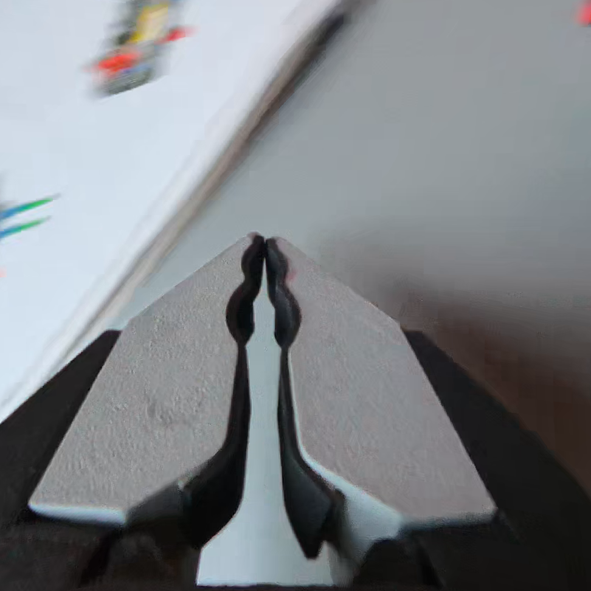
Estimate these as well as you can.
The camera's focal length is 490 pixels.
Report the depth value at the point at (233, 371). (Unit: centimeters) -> 8.8 cm from the camera.
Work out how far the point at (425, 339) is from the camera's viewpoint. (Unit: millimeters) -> It's roughly 96 mm from the lens.
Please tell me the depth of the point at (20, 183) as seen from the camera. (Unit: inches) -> 8.1 in from the camera.
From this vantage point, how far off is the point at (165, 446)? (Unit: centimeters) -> 7.3 cm.
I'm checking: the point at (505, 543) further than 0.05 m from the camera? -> yes
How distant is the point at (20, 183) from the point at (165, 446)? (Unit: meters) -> 0.181 m or so.
